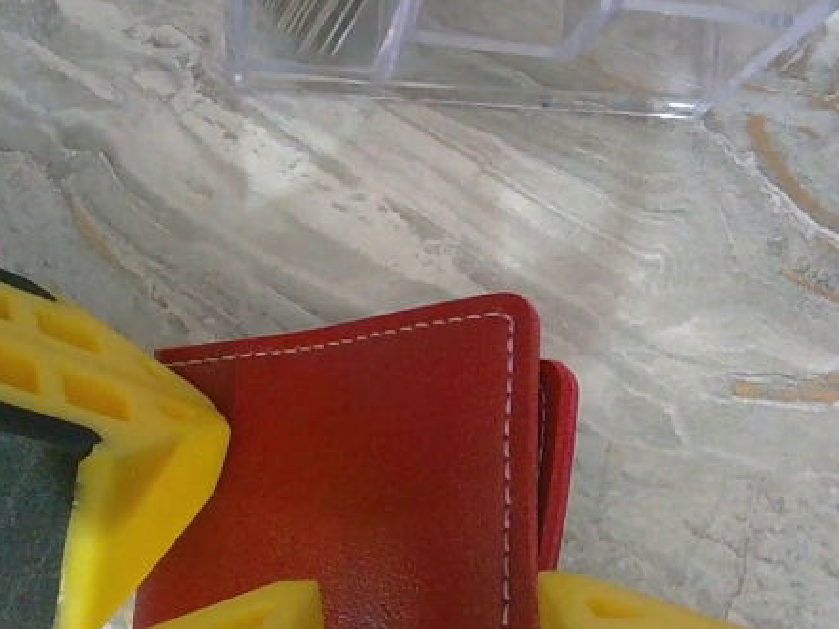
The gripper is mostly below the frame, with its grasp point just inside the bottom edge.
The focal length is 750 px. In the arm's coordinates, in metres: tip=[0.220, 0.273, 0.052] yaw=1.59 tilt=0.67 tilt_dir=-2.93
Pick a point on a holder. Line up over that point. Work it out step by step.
Holder: pixel (380, 464)
Going straight down, the gripper lands at: (439, 599)
Offset right in the image ≈ -0.009 m
Offset up in the image ≈ 0.020 m
Image right, in the arm's axes = (cos(yaw), sin(yaw)) = (cos(1.59), sin(1.59)) = (-0.019, 1.000)
Image up, in the arm's axes = (-sin(yaw), cos(yaw)) = (-1.000, -0.019)
Move = offset right * image right + offset up * image up = -0.009 * (-0.019, 1.000) + 0.020 * (-1.000, -0.019) = (-0.020, -0.009) m
New position = tip + move = (0.220, 0.273) + (-0.020, -0.009) = (0.200, 0.264) m
Length of the move = sqrt((-0.020)^2 + (-0.009)^2) = 0.022 m
Already lined up (within 0.02 m)? 0.022 >= 0.02, so no
